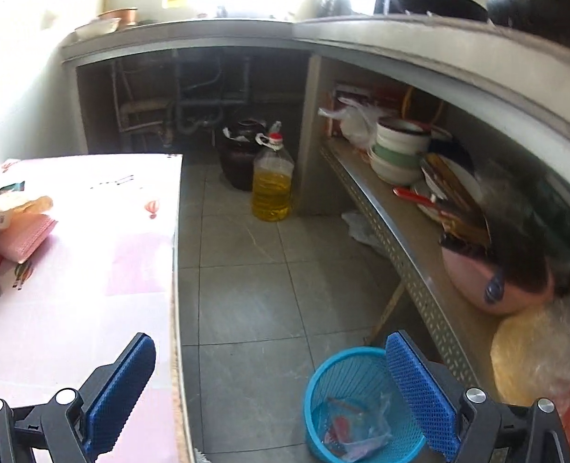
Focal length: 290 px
Is the spot at (252, 268) less than 200 cm away from where the picture was taken?
Answer:
yes
Is the spot at (205, 77) less than 180 cm away from where the picture was taken?
Answer:
yes
Is the spot at (362, 359) less than 96 cm away from where the picture was taken?
Answer:
yes
Is the spot at (426, 273) less than 100 cm away from where the picture was taken?
Answer:
yes
Is the spot at (95, 333) less than 30 cm away from where the picture was taken?
Answer:
yes
Is the spot at (226, 249) less than 50 cm away from where the picture was taken?
Answer:
no
